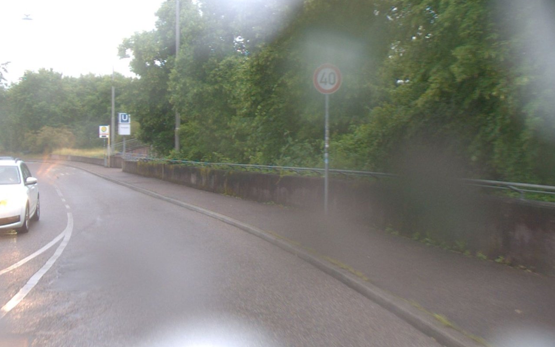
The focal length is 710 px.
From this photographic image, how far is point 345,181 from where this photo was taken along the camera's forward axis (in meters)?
15.1

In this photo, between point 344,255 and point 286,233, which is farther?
point 286,233

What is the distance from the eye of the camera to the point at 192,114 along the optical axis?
1261 inches

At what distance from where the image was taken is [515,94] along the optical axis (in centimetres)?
1038

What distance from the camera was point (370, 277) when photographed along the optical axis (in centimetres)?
848

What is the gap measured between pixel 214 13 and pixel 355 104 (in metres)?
12.4

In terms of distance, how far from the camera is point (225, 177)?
2297 cm

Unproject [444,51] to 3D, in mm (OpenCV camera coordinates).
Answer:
(2956, -2052, 12456)

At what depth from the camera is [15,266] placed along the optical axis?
34.7ft

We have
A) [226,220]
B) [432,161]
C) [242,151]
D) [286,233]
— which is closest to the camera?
[286,233]

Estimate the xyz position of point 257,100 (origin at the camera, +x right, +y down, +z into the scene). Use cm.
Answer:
(-59, -210, 2115)

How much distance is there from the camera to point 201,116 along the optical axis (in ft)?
96.1

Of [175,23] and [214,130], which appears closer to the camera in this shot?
[214,130]

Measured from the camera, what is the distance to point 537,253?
27.7 feet

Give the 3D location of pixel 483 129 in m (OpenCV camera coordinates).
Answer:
(3.66, -0.75, 12.56)

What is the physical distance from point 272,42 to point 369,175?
9.19 metres

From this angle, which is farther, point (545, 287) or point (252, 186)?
point (252, 186)

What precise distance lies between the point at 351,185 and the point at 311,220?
1.35 metres

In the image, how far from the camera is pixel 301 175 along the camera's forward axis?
59.4ft

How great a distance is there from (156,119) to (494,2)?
29392 mm

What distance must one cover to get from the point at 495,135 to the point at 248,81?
37.7 feet

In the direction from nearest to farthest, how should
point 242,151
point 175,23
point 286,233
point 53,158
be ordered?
point 286,233, point 242,151, point 175,23, point 53,158

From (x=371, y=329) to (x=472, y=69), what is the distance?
5.56 metres
